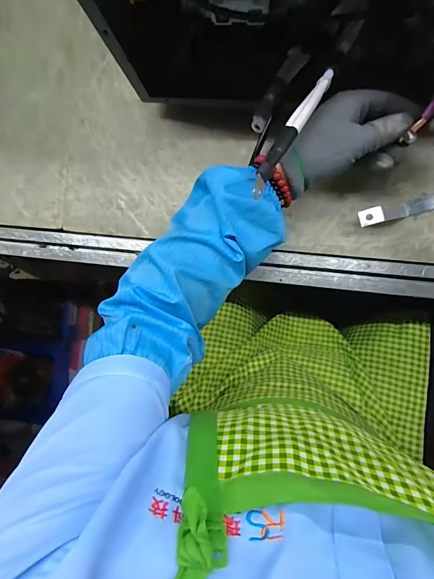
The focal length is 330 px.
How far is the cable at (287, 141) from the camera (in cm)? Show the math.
Edges: (332, 68), (253, 194)
True span: about 12.6 cm
Apparent span = sqrt((332 - 253)^2 + (194 - 68)^2) = 149 px
Depth = focal length * true span / apparent span = 330 * 12.6 / 149 = 27.9 cm
